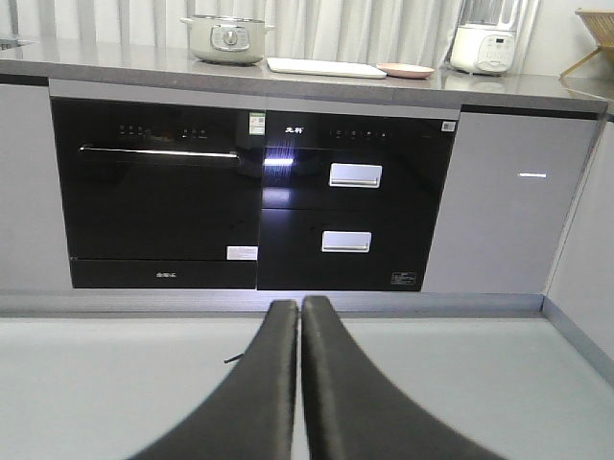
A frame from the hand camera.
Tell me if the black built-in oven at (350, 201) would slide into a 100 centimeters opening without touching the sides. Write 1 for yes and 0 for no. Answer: 1
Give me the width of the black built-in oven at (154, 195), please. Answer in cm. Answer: 58.3 centimeters
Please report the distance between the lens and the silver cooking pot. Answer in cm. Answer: 146.2 centimeters
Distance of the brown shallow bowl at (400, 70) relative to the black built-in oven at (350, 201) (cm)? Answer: 46.4 centimeters
